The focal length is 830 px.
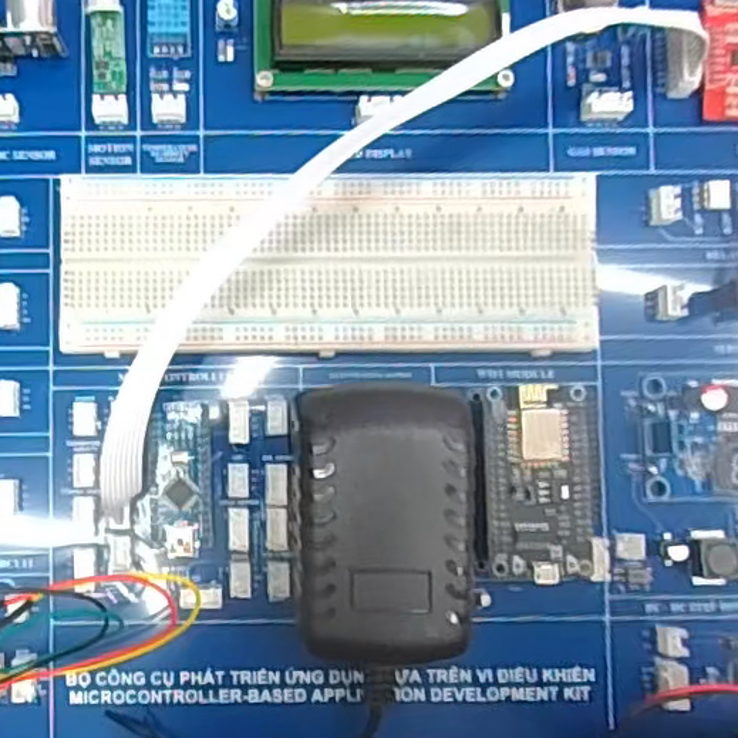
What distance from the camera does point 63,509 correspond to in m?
0.246

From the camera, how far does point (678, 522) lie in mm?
279

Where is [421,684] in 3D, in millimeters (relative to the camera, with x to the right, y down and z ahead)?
(16, 99, 259)

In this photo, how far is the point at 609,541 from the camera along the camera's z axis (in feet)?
0.898

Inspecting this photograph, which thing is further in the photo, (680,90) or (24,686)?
(680,90)

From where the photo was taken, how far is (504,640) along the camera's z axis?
26.6cm

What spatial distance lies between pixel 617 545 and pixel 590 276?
0.084 m

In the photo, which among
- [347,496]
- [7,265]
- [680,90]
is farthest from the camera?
[680,90]

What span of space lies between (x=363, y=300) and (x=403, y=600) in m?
0.091

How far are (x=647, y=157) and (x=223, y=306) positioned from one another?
146 millimetres

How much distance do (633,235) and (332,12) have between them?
119mm

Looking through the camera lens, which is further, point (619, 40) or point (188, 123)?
point (619, 40)

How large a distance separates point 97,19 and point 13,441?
0.440 feet

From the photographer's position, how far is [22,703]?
234 millimetres

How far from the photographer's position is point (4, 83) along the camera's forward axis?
0.835 feet

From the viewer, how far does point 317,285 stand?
0.848 feet

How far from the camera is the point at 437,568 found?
228mm

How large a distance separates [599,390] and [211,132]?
149 mm

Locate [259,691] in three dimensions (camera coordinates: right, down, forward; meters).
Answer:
(-0.034, 0.101, 0.251)

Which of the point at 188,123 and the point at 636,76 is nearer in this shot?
the point at 188,123

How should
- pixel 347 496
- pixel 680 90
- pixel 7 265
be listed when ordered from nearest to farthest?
pixel 347 496 → pixel 7 265 → pixel 680 90

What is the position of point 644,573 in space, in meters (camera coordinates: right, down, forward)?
(0.084, 0.065, 0.275)

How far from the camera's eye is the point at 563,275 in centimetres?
27.3
